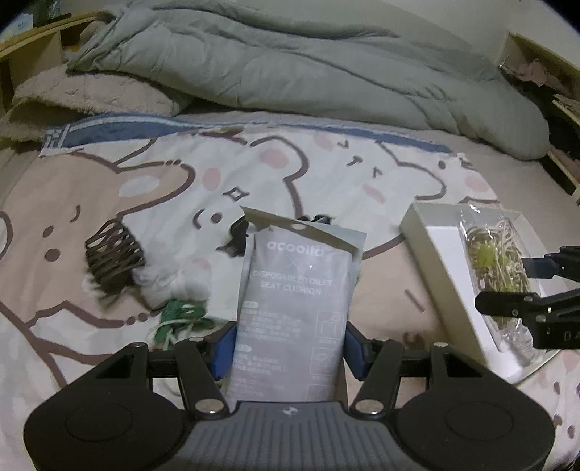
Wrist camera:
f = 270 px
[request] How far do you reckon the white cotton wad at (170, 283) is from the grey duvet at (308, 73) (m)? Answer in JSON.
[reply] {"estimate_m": 0.59}
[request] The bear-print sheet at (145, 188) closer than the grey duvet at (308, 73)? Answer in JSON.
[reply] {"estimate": true}
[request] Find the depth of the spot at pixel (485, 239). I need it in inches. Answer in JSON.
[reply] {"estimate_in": 6}
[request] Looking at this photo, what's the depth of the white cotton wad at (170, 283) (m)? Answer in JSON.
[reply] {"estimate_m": 0.24}
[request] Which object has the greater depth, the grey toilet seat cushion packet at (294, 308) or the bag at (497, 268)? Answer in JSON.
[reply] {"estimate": "bag"}
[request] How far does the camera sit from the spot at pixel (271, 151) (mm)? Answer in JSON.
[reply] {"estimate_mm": 411}
